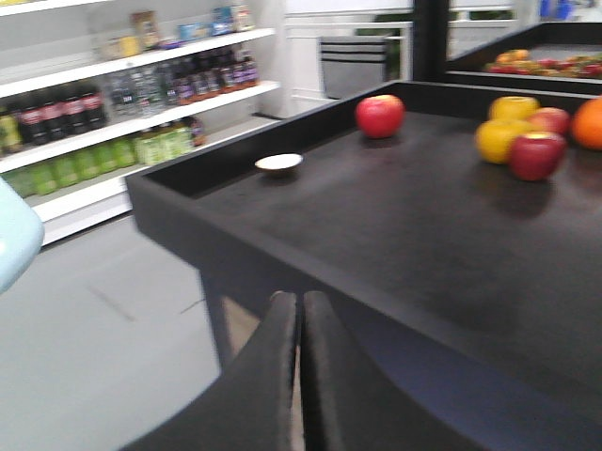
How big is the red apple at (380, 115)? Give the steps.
True size ≈ 9.8 cm
Opposite edges: (357, 120), (403, 112)
Apparent size = √((403 - 357)² + (120 - 112)²) = 47 px
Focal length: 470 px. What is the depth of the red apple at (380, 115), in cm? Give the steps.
Distance = focal length × true size / apparent size = 470 × 9.8 / 47 = 98.0 cm
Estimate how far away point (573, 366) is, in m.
0.413
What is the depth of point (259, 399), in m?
0.071
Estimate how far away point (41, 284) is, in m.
1.989
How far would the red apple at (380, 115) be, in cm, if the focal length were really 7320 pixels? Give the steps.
Distance = focal length × true size / apparent size = 7320 × 9.8 / 47 = 1526.3 cm
